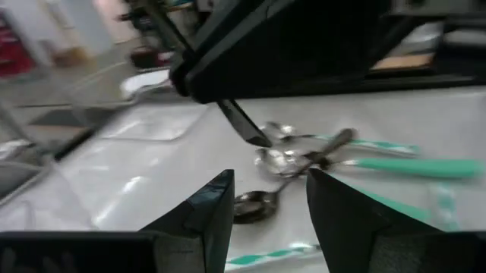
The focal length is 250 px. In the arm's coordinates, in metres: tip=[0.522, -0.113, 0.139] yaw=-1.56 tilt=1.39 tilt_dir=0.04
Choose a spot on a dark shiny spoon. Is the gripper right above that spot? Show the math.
Dark shiny spoon: at (257, 203)
Where the gripper would land: below the image
Offset right in the image: about -0.018 m
Offset up in the image: about 0.097 m
Image right, in the arm's axes = (cos(yaw), sin(yaw)) = (cos(-1.56), sin(-1.56)) = (0.011, -1.000)
Image up, in the arm's axes = (-sin(yaw), cos(yaw)) = (1.000, 0.011)
Move = offset right * image right + offset up * image up = -0.018 * (0.011, -1.000) + 0.097 * (1.000, 0.011) = (0.097, 0.019) m
Target = tip + move = (0.522, -0.113) + (0.097, 0.019) = (0.619, -0.094) m
Distance to move = sqrt(0.097^2 + 0.019^2) = 0.099 m
Lined up (within 0.02 m)? 0.099 >= 0.02, so no
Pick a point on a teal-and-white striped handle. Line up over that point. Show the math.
Teal-and-white striped handle: at (250, 261)
Where the gripper would land: below the image
Offset right in the image: about -0.029 m
Offset up in the image: about 0.046 m
Image right, in the arm's axes = (cos(yaw), sin(yaw)) = (cos(-1.56), sin(-1.56)) = (0.011, -1.000)
Image up, in the arm's axes = (-sin(yaw), cos(yaw)) = (1.000, 0.011)
Move = offset right * image right + offset up * image up = -0.029 * (0.011, -1.000) + 0.046 * (1.000, 0.011) = (0.046, 0.030) m
Target = tip + move = (0.522, -0.113) + (0.046, 0.030) = (0.568, -0.083) m
Distance to move = sqrt(0.046^2 + 0.030^2) = 0.055 m
Lined up already (within 0.02 m)? 0.055 >= 0.02, so no
